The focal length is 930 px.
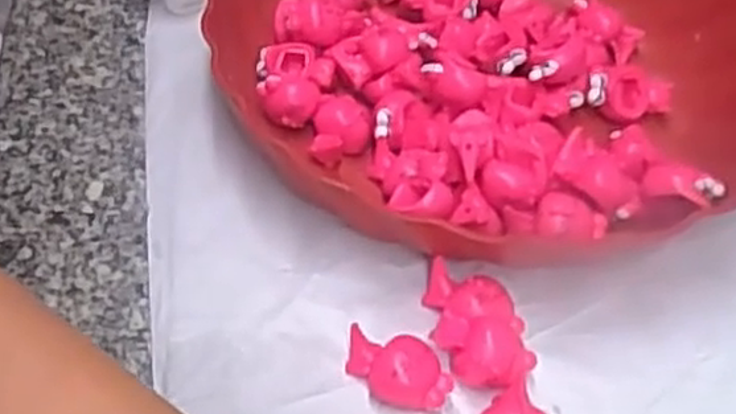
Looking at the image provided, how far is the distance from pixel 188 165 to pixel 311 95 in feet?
0.209

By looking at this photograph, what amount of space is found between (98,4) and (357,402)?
0.890ft

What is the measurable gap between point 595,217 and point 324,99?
12.2cm

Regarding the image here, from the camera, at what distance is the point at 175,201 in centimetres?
39.8

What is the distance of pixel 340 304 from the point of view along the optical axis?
0.368 meters

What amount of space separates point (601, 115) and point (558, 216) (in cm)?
9.2

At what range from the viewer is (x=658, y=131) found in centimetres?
45.2

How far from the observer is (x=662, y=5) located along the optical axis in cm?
48.7

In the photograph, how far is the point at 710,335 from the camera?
381mm

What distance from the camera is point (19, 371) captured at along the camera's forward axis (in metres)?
0.274

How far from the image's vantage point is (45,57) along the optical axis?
17.87 inches

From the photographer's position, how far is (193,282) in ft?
1.199

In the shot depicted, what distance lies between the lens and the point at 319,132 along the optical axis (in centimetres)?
41.2

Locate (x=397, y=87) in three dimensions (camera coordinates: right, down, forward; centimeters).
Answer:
(1.2, -5.4, 42.5)

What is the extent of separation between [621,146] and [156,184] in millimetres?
201

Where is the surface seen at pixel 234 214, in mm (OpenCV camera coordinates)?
(-57, 3, 388)

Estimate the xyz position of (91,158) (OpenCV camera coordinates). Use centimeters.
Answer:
(-12.8, -2.2, 41.6)

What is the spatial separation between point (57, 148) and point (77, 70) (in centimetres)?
5.5
